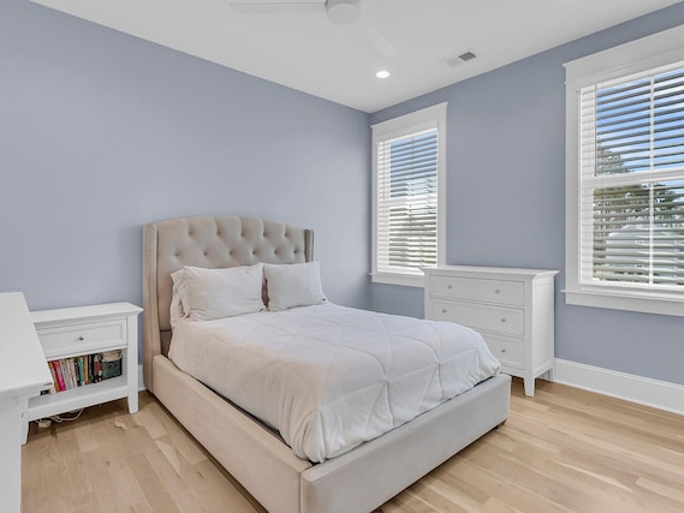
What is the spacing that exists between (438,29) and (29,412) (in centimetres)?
349

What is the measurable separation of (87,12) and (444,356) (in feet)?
10.1

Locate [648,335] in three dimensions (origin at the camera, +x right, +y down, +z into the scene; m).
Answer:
(2.08, 0.54, 2.71)

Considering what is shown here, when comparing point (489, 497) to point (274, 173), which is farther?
point (274, 173)

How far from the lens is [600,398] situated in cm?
283

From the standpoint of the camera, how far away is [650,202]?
2682mm

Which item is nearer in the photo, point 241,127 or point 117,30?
point 117,30

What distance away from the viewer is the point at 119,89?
275 cm

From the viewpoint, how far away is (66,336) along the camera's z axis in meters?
2.23

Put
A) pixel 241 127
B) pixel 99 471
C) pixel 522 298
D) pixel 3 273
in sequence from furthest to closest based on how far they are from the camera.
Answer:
pixel 241 127, pixel 522 298, pixel 3 273, pixel 99 471

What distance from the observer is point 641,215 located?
2.72m

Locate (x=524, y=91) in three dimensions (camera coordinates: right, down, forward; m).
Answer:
(1.50, -1.36, 3.26)

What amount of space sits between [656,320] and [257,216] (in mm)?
3112

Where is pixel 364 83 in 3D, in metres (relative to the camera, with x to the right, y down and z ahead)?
(0.21, -1.63, 3.69)

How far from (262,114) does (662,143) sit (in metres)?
3.04

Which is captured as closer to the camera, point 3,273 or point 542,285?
point 3,273

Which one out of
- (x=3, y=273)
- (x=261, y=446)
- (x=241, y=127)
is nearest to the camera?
(x=261, y=446)

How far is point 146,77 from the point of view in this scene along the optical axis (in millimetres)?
2866

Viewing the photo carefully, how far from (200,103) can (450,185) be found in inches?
93.1

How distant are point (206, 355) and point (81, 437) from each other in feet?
2.90

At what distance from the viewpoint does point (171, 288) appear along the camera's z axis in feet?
9.46

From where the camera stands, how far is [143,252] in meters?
2.82

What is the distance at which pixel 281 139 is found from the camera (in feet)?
12.1
